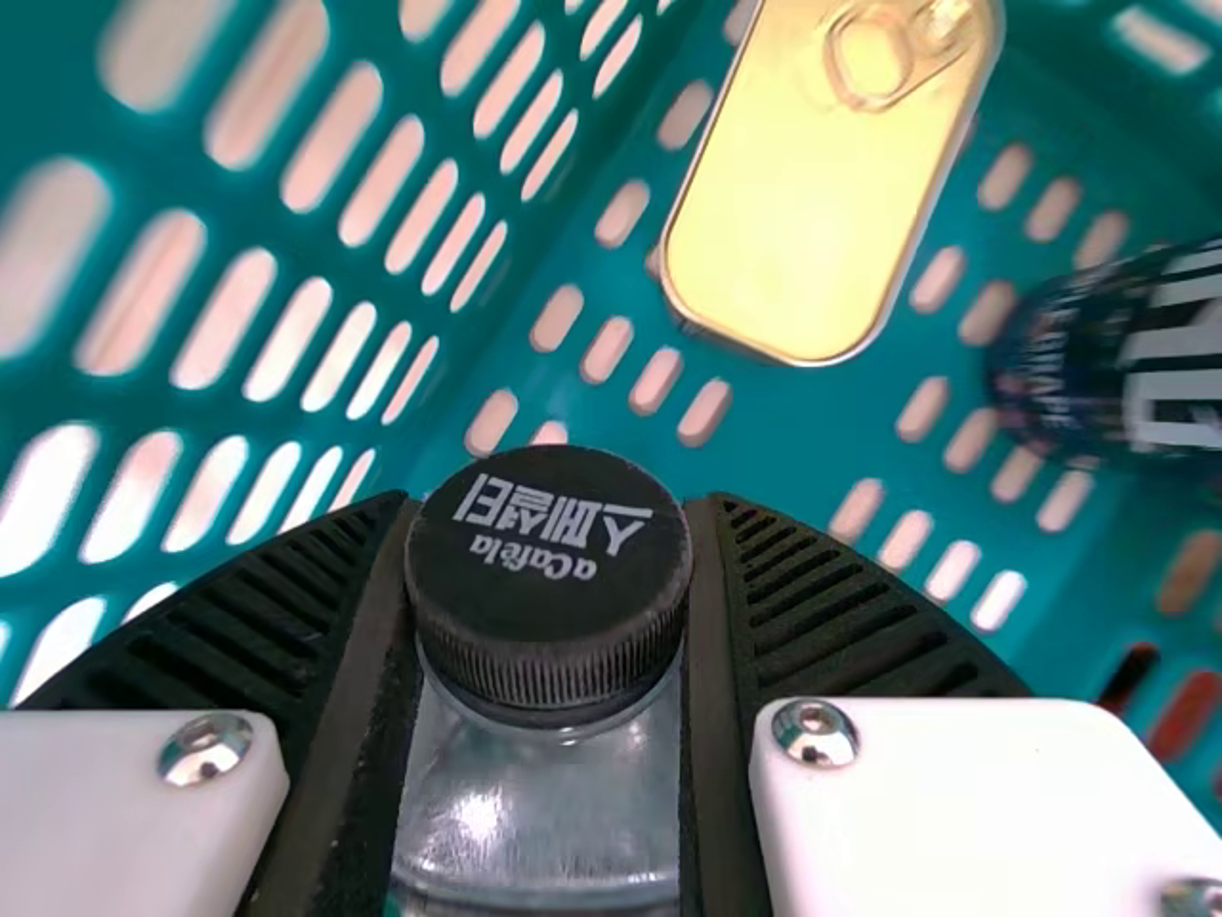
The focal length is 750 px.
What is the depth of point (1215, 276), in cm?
14.4
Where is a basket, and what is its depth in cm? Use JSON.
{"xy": [329, 256], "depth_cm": 13.3}
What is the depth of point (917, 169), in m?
0.176
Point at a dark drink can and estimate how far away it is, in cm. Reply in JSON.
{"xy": [1104, 362], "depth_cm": 16.9}
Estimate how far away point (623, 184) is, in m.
0.223
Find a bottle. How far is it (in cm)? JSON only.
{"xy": [548, 554], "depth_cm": 10.2}
